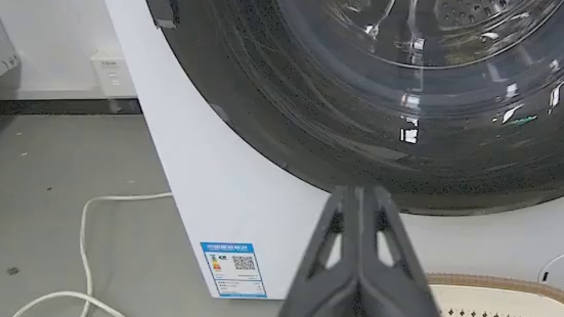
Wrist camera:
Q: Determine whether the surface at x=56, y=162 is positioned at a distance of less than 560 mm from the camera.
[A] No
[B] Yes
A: [A]
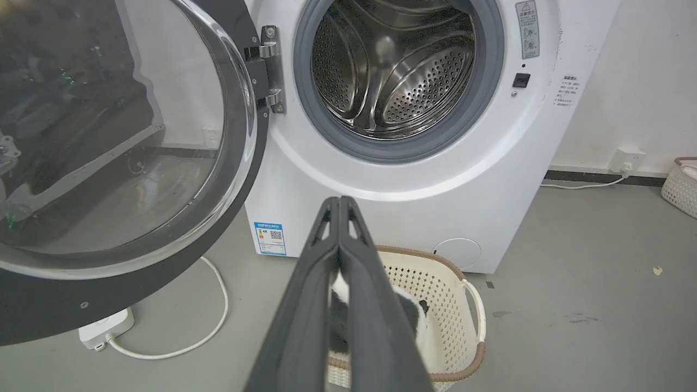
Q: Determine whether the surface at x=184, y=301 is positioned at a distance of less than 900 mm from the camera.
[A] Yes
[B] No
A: [A]
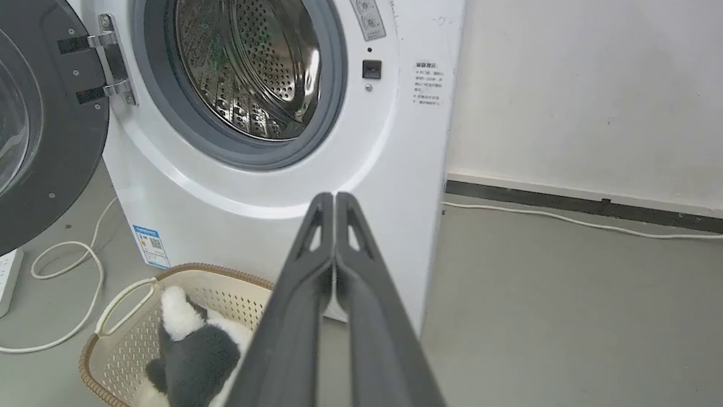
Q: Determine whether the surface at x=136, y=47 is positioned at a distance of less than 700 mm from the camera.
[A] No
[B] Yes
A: [B]
